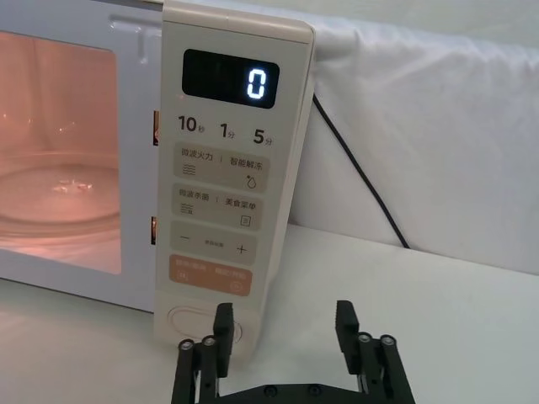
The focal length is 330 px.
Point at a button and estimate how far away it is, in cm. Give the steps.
Position in the image: (195, 239)
Opposite edges: (171, 234), (255, 252)
Size in pixels = sqrt((255 - 171)^2 + (252 - 234)^2) = 86 px
Real size ≈ 6.0 cm
Depth = focal length * real size / size in pixels = 330 * 6.0 / 86 = 23.0 cm
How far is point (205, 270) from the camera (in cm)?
23.6
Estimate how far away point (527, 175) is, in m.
0.402
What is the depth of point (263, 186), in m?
0.206
